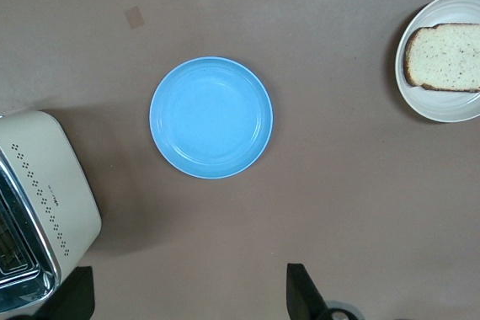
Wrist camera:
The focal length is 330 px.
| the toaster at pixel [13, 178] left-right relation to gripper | Left. |
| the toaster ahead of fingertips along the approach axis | 22.9 cm. |
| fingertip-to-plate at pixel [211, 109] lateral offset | 0.7 cm to the right. |
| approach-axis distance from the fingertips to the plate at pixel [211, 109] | 38.3 cm. |
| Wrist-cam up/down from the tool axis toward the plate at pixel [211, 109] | Up. |
